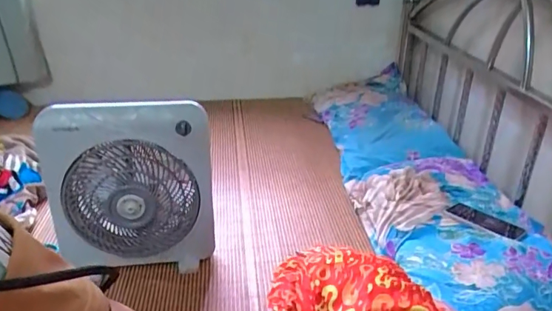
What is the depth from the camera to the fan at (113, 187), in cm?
91.2
